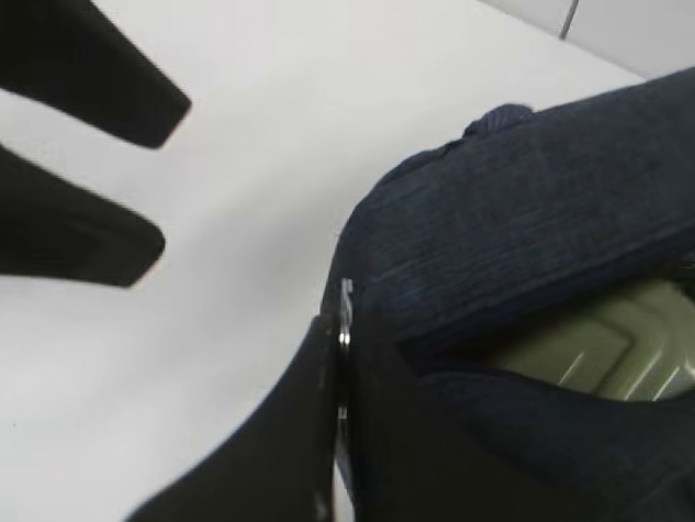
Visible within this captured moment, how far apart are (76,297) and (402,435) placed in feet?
1.118

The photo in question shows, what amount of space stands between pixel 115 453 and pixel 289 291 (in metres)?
0.135

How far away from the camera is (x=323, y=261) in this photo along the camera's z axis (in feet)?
1.224

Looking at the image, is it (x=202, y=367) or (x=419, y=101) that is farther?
(x=419, y=101)

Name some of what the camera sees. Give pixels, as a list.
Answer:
- lunch box (594, 348)

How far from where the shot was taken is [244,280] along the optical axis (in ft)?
1.201

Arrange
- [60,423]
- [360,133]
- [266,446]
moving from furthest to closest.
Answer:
[360,133] > [60,423] > [266,446]

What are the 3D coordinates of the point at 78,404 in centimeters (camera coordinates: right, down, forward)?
(-15.6, 8.3, 31.9)

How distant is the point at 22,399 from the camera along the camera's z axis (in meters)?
0.321

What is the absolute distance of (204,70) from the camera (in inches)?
19.89

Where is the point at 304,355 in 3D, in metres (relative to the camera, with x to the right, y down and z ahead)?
(-0.008, 0.017, 0.099)

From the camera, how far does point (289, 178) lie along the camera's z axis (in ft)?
1.377

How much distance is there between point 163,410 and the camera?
31.7cm

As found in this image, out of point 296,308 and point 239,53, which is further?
point 239,53

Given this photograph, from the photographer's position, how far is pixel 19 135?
0.458 metres

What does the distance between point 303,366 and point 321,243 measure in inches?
11.39

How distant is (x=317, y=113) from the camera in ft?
1.526
